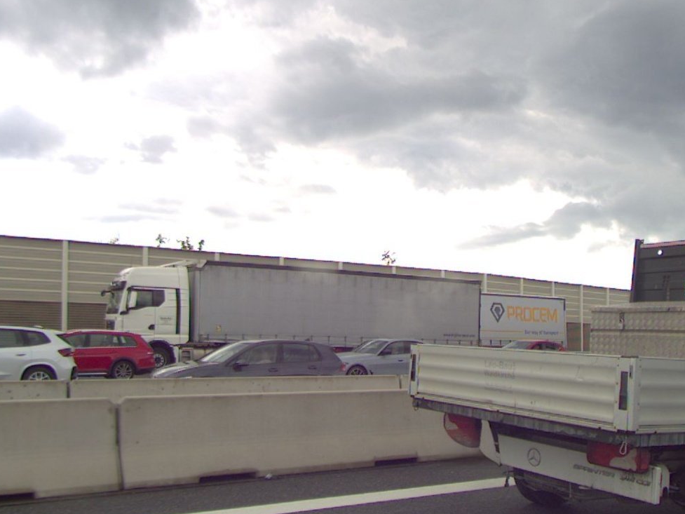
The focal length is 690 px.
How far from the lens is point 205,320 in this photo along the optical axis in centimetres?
2543

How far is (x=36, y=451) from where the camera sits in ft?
19.2

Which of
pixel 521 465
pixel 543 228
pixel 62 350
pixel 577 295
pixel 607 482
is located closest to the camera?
pixel 521 465

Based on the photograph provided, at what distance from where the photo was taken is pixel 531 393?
3.44 metres

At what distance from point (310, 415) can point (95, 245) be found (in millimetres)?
35376

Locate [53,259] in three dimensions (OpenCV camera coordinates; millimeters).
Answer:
(-14458, 153, 34637)

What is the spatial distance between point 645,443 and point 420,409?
65.6 inches

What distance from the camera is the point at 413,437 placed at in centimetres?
302

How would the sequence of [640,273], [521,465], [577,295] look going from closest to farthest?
[521,465] < [577,295] < [640,273]

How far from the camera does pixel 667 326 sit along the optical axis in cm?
438

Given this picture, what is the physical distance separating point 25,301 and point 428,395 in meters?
34.5

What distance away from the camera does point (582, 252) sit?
5.10 metres

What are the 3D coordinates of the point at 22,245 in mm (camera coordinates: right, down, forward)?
(-15707, -508, 34014)

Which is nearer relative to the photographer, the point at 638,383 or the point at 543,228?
the point at 638,383

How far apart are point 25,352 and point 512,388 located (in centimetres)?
1458

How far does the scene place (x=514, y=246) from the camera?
5.57 meters

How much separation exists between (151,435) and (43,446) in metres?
0.94

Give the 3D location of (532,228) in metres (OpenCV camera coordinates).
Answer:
(1.49, -0.20, 5.47)

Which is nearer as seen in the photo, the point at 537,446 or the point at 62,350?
the point at 537,446

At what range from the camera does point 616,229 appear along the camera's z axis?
4.89m

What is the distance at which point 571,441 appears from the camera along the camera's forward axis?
3.57 m

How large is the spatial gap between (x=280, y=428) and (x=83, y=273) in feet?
115
